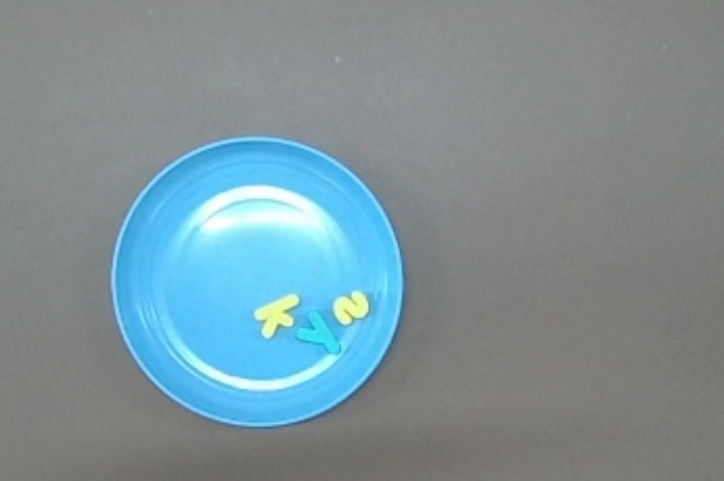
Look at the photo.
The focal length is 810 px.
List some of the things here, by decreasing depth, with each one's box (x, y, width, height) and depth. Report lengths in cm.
blue plate: [113, 138, 291, 289]; 57.2 cm
blue letter: [295, 310, 46, 46]; 57.2 cm
yellow letter: [253, 293, 48, 46]; 57.0 cm
yellow letter: [333, 291, 37, 35]; 57.0 cm

